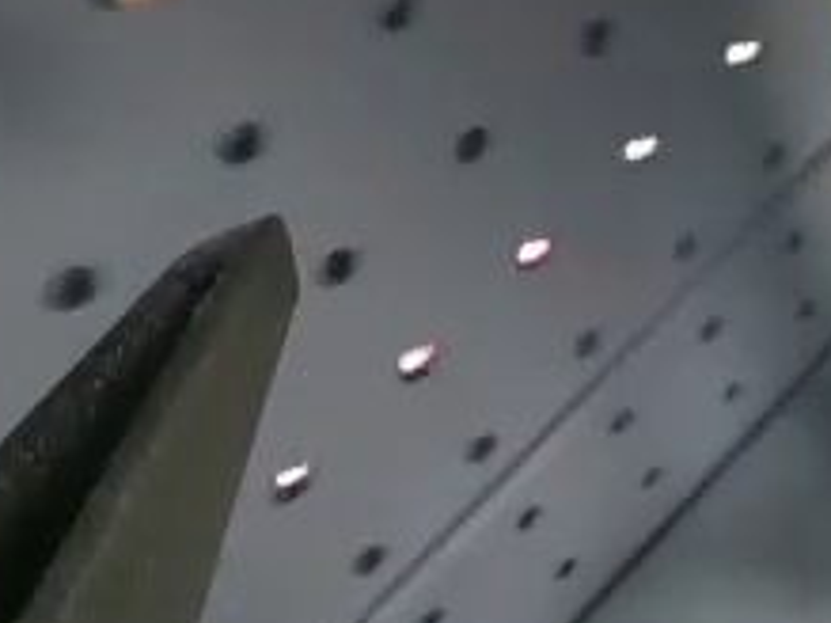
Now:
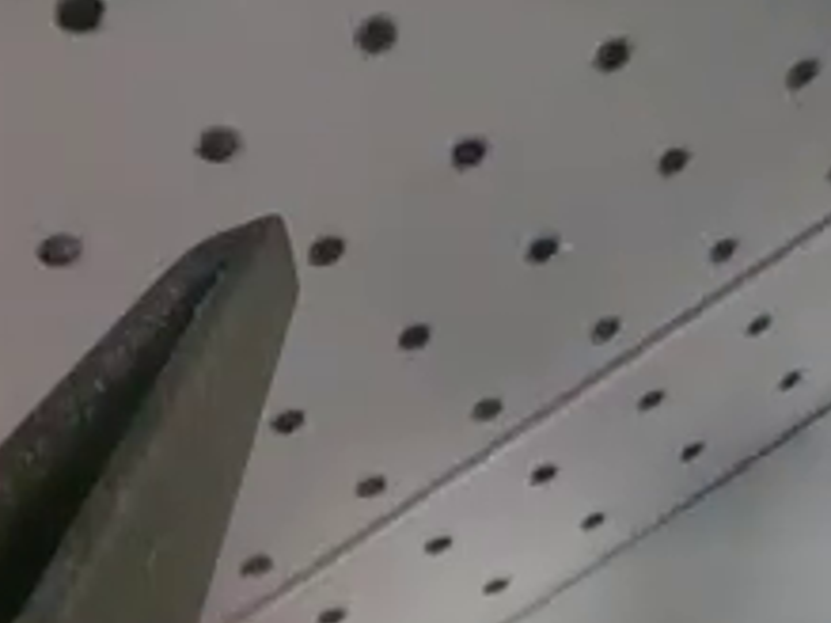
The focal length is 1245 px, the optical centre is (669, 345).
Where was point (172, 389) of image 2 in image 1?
on the gripper
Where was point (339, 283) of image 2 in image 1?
out of view
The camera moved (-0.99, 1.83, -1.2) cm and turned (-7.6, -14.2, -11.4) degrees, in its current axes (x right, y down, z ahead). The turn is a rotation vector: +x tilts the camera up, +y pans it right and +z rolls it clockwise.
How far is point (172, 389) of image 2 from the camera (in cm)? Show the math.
Same point in image 1: it moves with the camera, so can't triangulate
Depth by eye ≈ 10.0 cm
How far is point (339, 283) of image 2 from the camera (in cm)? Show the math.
Same point in image 1: out of view, so can't triangulate
Depth by eye ≈ 18.1 cm
